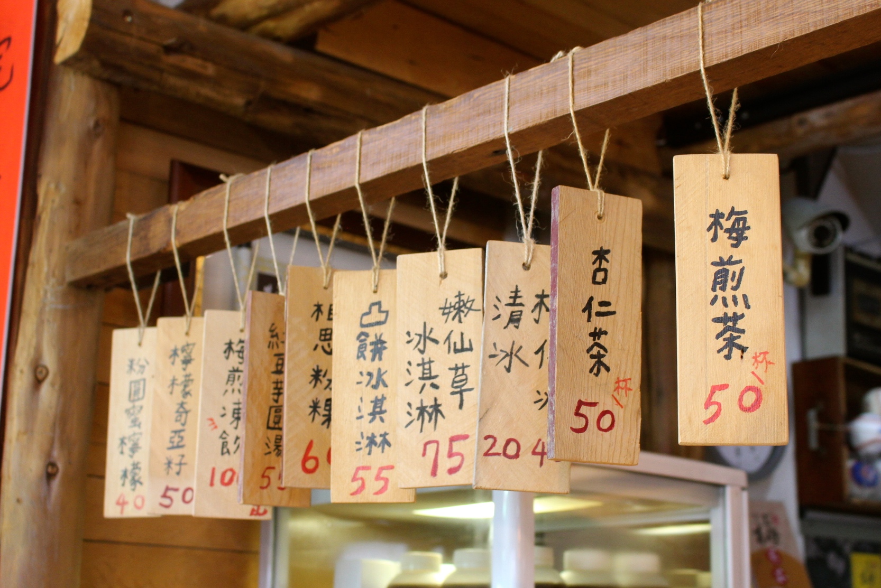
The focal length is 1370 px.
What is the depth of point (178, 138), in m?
1.638
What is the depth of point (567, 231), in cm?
91.6
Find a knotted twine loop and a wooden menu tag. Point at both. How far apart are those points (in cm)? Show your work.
Knotted twine loop: at (516, 187), depth ≈ 98.0 cm
Wooden menu tag: at (728, 302), depth ≈ 86.4 cm
Gap across the image ≈ 15.2 cm
Depth gap = 98.0 - 86.4 = 11.6 cm
Distance = sqrt(gap across the image^2 + depth gap^2) = sqrt(15.2^2 + 11.6^2) = 19.1 cm
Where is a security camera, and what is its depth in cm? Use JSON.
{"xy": [813, 225], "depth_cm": 234.9}
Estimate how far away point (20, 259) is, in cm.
143.3
